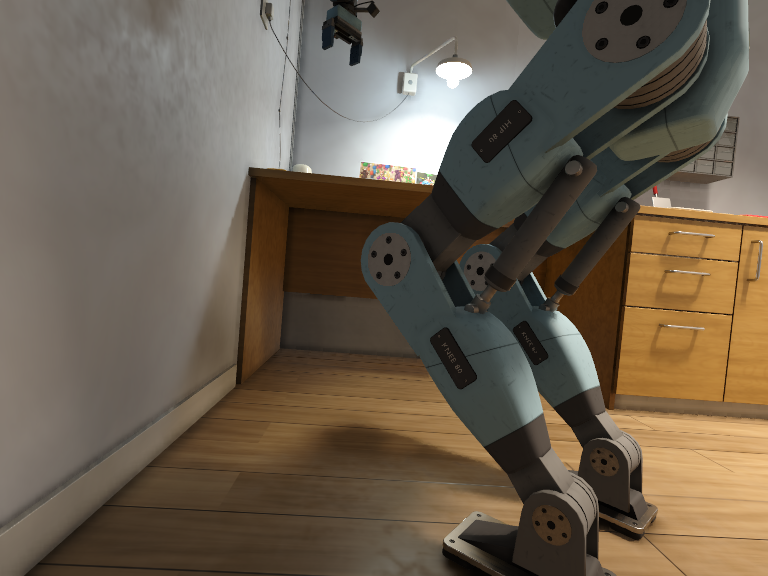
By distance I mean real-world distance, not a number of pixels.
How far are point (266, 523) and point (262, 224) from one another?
110.8cm

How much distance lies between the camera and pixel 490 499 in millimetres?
816

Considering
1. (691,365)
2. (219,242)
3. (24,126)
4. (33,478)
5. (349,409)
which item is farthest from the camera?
(691,365)

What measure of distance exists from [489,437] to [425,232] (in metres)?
0.337

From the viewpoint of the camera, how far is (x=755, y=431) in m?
1.406

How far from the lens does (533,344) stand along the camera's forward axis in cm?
86.2

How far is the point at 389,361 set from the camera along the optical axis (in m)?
2.035

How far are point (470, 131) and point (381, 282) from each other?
0.282m

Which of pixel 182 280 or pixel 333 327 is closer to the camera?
pixel 182 280

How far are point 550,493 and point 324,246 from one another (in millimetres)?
1669

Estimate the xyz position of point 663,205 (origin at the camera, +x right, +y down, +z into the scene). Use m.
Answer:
(1.351, -0.399, 1.984)

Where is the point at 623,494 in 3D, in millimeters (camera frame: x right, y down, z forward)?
(435, 375, 746)

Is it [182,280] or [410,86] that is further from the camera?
[410,86]

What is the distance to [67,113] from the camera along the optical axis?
1.816ft

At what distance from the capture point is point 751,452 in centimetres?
120.1

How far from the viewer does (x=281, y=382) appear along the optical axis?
1508 millimetres

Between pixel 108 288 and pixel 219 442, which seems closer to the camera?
pixel 108 288

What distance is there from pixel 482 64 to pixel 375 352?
1.598m

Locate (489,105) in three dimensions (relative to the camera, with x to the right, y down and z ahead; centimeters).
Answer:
(15.3, -26.4, 59.5)

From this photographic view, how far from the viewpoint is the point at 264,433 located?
1.041 metres

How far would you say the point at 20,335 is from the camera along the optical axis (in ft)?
1.662

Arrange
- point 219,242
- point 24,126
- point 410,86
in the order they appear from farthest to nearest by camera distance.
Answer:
point 410,86 → point 219,242 → point 24,126

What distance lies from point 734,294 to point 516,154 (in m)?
1.458
